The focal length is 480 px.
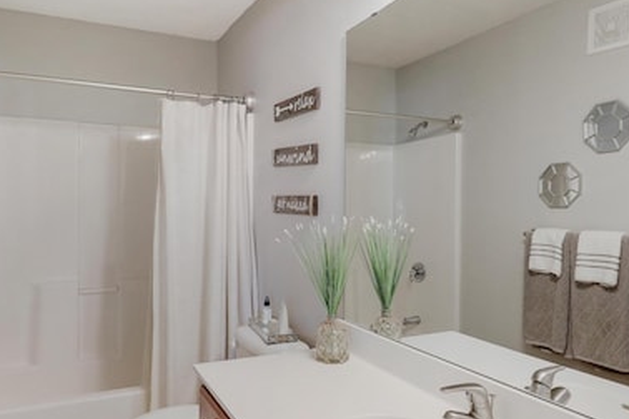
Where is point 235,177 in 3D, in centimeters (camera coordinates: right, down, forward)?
(-43, -17, 254)

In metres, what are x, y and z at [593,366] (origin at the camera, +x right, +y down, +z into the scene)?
(0.59, 0.33, 1.01)

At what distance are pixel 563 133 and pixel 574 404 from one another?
0.58m

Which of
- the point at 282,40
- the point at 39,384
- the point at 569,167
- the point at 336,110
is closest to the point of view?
the point at 569,167

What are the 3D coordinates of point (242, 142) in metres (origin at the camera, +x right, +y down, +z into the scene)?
(-0.40, -0.36, 2.58)

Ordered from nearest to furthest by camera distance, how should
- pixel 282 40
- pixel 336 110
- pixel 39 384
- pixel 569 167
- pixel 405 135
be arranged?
pixel 569 167 → pixel 405 135 → pixel 336 110 → pixel 282 40 → pixel 39 384

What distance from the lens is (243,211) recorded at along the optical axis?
2548 mm

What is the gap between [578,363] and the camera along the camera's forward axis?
1.04 metres

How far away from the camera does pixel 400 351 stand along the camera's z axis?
4.84ft

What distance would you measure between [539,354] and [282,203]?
1.38 metres

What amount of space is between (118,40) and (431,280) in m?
2.59

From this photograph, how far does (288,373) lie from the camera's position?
151 cm

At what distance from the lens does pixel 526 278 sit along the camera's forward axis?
1.18 meters

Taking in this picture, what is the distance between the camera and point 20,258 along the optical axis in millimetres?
2847

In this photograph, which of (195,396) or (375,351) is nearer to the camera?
(375,351)

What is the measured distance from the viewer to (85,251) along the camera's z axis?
9.90 feet

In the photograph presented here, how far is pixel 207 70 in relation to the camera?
329cm

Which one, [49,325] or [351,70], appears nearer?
[351,70]

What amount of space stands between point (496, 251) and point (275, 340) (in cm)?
105

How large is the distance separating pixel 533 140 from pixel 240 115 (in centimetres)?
173

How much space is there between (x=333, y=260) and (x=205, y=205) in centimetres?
107

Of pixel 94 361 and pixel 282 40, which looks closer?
pixel 282 40

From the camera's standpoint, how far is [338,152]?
5.99 ft
